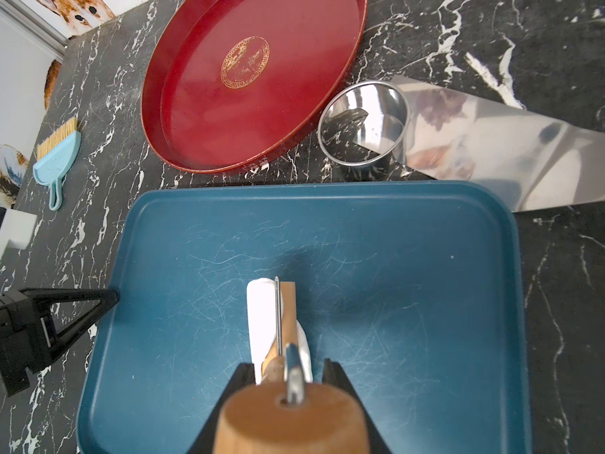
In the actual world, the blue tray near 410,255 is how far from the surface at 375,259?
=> About 2.5 centimeters apart.
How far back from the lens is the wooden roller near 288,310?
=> It's roughly 16.6 centimeters from the lens.
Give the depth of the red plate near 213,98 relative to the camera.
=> 32.7 centimeters, roughly.
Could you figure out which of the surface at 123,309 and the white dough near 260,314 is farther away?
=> The more distant is the surface at 123,309.
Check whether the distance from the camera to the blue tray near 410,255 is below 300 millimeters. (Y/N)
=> Y
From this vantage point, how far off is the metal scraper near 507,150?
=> I'd estimate 19.7 centimeters.
